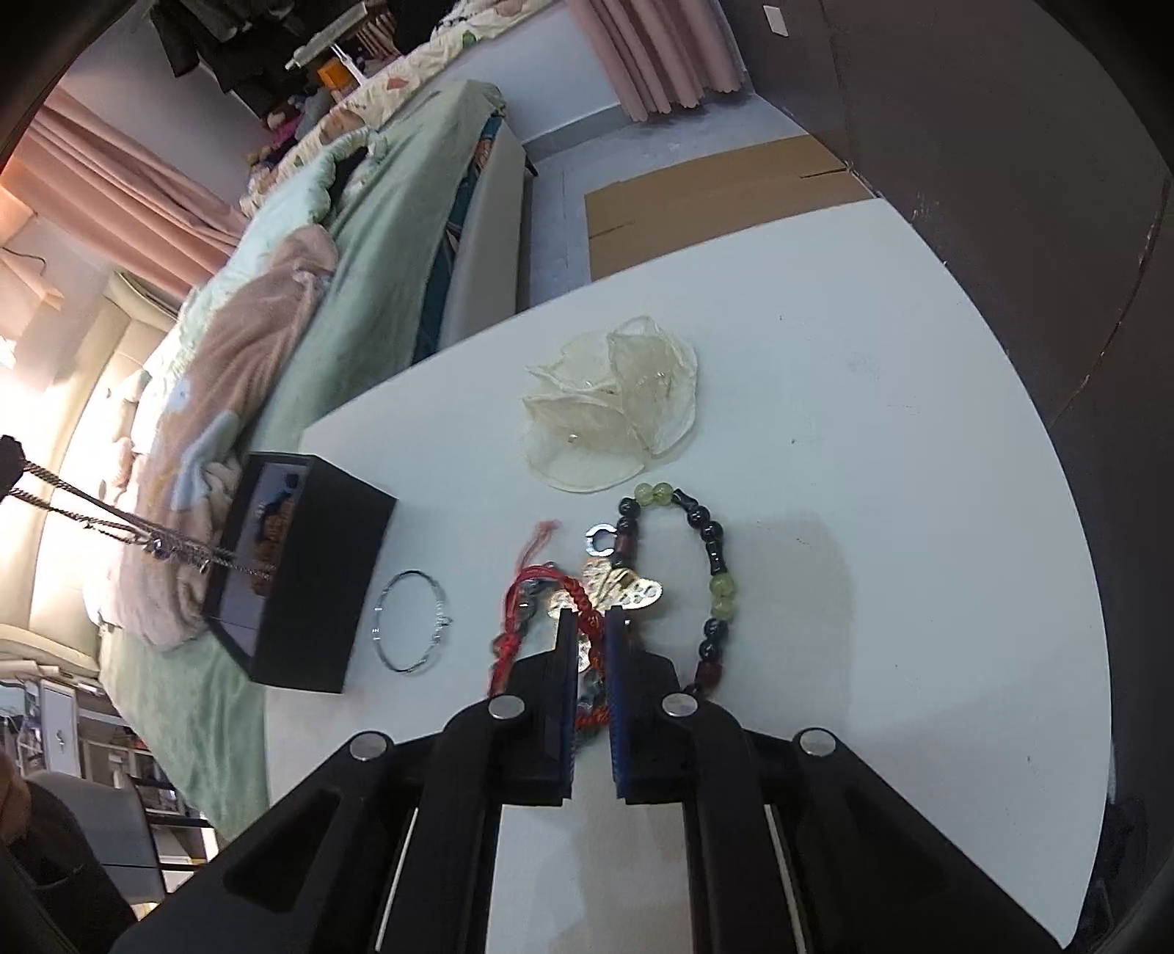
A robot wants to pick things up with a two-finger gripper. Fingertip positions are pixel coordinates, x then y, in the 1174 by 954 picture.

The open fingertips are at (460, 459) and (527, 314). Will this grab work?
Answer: No

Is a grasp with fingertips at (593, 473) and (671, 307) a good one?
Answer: Yes

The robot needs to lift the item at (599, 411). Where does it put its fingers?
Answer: [[586, 459], [640, 313]]

